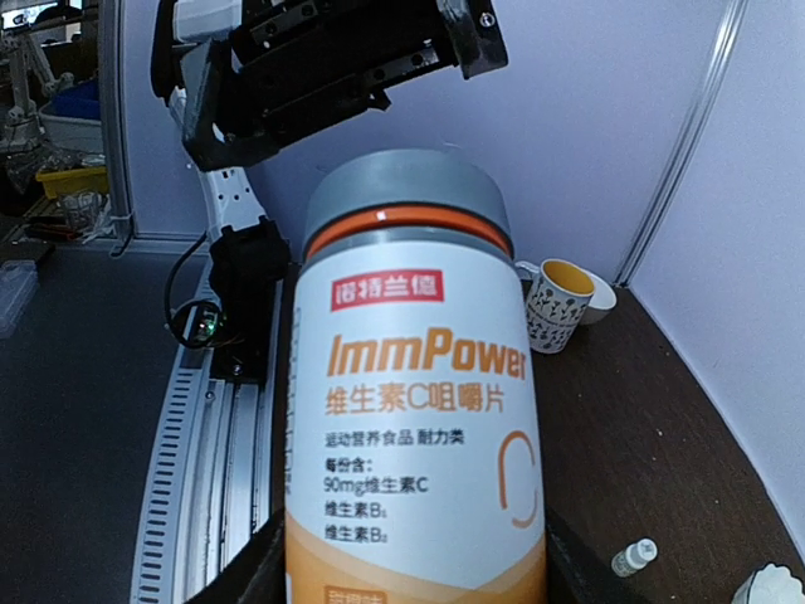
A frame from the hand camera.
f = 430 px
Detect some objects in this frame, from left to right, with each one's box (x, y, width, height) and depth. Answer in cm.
yellow plastic bin: [36, 166, 73, 33], 65.4 cm
white plastic bin: [39, 103, 64, 51], 61.9 cm
blue plastic bin: [52, 79, 49, 42], 59.2 cm
clear plastic container: [59, 191, 45, 42], 61.3 cm
white patterned mug: [516, 259, 79, 95], 55.3 cm
white bowl: [580, 271, 38, 54], 66.8 cm
small white bottle: [611, 539, 47, 39], 33.1 cm

